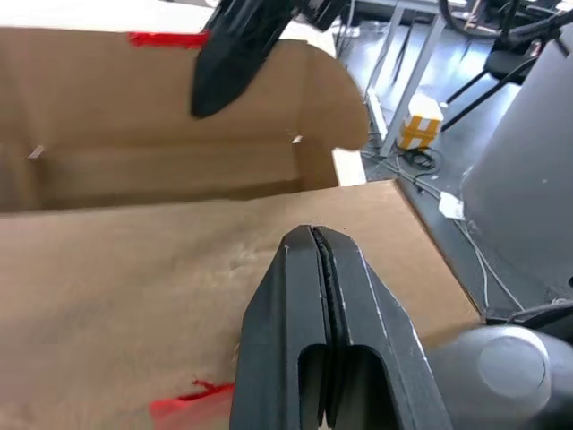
Seen from the camera, the spot at pixel column 69, row 323 lies at a depth of 9 cm.
Ranking the spot at pixel column 176, row 356 and the spot at pixel column 414, row 296 by depth, the farther comes out as the spot at pixel column 414, row 296.
Relative to the camera, the spot at pixel column 243, row 348 sits at a depth of 6 cm.
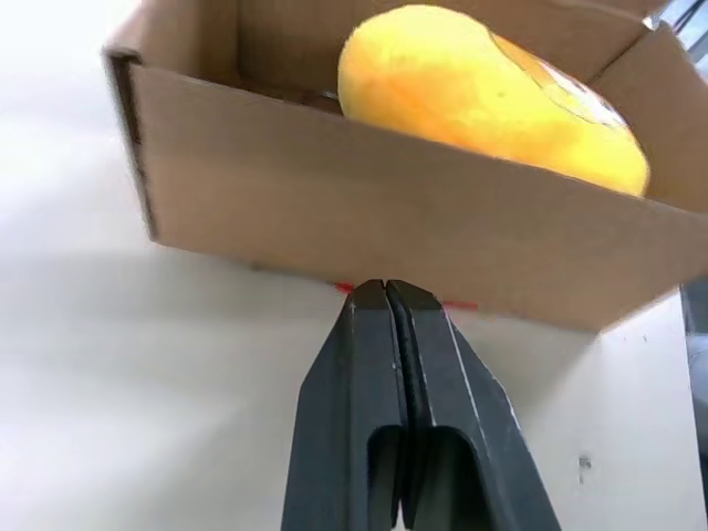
Seen from the camera, the spot at pixel column 408, row 84 lies at a depth of 12 cm.
Ranking the spot at pixel column 512, row 101 and the spot at pixel column 460, row 341 by depth, the farther comes out as the spot at pixel column 512, row 101.
Relative to the camera, the spot at pixel column 570, row 357 sits at a depth of 15 cm.
